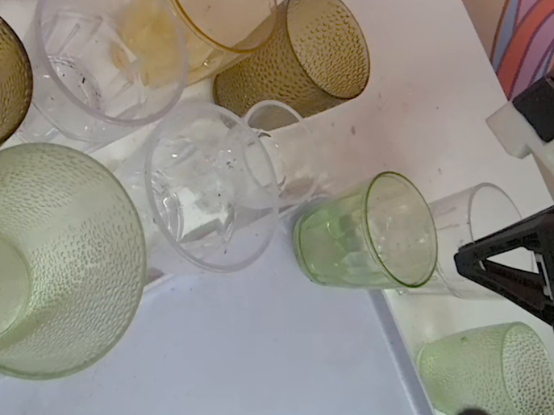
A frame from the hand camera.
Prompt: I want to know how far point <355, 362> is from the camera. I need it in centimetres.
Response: Its depth is about 44.3 centimetres.

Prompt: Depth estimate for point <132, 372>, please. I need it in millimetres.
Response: It's 318 millimetres away.

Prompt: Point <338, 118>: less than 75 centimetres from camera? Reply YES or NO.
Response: YES

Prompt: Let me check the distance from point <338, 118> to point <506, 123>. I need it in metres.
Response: Approximately 0.173 metres.

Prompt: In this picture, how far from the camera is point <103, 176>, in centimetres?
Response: Point <103, 176> sits about 21.1 centimetres away.

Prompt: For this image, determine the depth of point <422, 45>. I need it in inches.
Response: Its depth is about 24.7 inches.

